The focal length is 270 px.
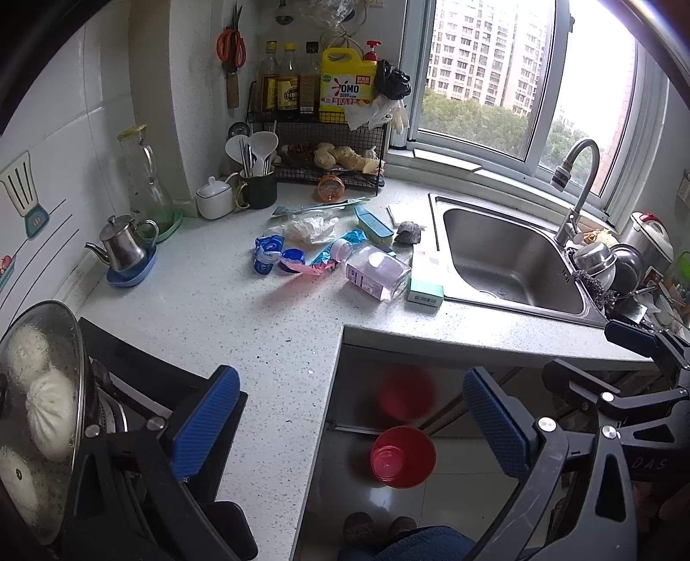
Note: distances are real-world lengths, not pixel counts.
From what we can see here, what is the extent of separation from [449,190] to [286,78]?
0.582 meters

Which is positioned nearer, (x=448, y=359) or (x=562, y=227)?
(x=448, y=359)

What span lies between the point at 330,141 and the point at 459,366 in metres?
0.669

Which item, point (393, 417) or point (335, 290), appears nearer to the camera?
point (335, 290)

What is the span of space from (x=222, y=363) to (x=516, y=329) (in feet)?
1.546

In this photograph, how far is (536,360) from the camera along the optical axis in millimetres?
366

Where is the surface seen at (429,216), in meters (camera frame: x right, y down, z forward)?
(0.200, -0.181, 0.613)

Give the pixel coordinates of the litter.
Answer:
[345,259]

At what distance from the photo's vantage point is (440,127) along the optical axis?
2.348 feet

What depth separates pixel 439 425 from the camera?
773mm

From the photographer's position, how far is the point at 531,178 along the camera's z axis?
2.319 feet

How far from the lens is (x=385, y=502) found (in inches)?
30.03

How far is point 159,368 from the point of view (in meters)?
0.291

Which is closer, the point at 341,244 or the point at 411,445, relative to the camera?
the point at 341,244

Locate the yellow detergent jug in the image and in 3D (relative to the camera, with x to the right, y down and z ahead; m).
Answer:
(347, 89), at (-0.002, -0.495, 0.513)

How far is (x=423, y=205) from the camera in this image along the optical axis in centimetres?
65.1

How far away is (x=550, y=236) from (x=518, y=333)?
0.497m

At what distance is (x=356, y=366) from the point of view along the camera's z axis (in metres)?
0.485

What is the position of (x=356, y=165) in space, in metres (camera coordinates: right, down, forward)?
(0.020, -0.316, 0.616)
